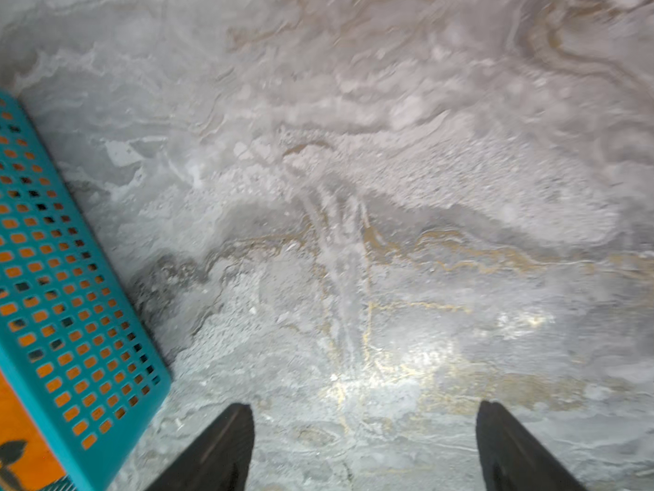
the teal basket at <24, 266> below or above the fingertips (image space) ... above
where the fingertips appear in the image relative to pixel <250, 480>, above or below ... above
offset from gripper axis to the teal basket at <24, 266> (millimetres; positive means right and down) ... [-244, 23]
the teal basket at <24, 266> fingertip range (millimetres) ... 274
